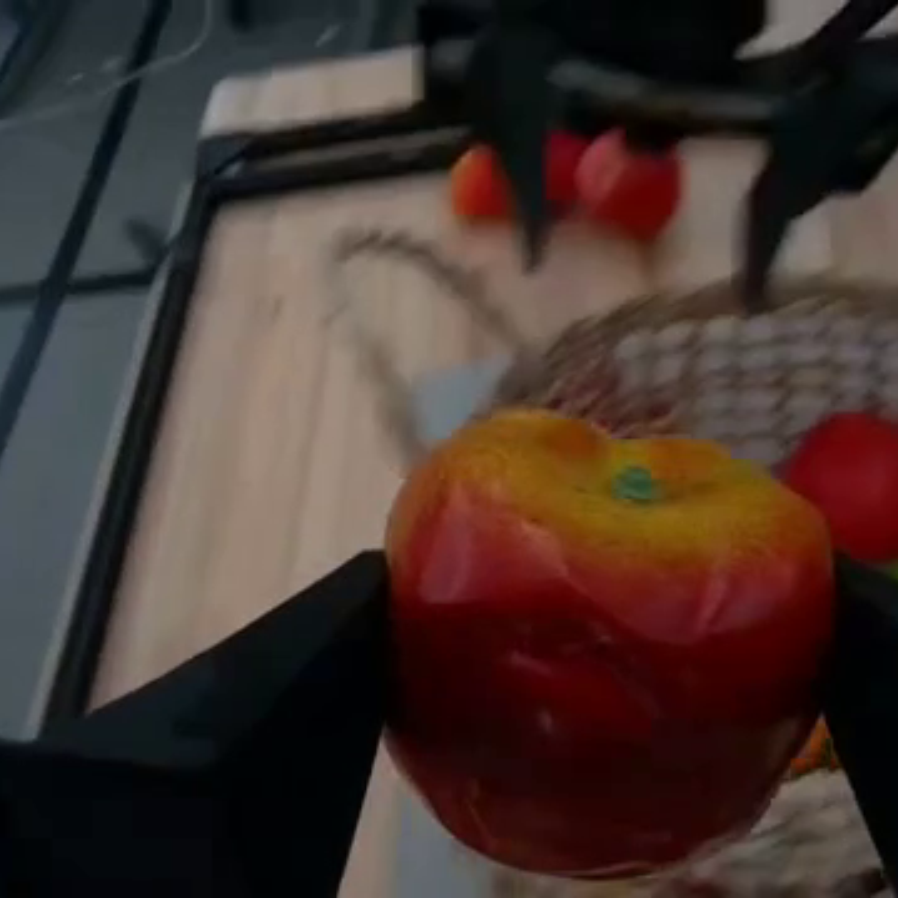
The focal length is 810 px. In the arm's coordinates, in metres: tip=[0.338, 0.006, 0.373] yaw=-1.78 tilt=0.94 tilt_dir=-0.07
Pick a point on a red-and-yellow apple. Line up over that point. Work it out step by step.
Red-and-yellow apple: at (604, 634)
Where the gripper would land: (613, 597)
Offset right in the image ≈ 0.001 m
Offset up in the image ≈ -0.014 m
Image right, in the arm's axes = (cos(yaw), sin(yaw)) = (cos(-1.78), sin(-1.78)) = (-0.208, -0.978)
Image up, in the arm's axes = (-sin(yaw), cos(yaw)) = (0.978, -0.208)
Move = offset right × image right + offset up × image up = 0.001 × (-0.208, -0.978) + (-0.014) × (0.978, -0.208) = (-0.014, 0.002) m
Target = tip + move = (0.338, 0.006) + (-0.014, 0.002) = (0.324, 0.008) m
Distance to move = √((-0.014)² + 0.002²) = 0.014 m
Lined up before the move (within 0.02 m)? 0.014 < 0.02, so yes
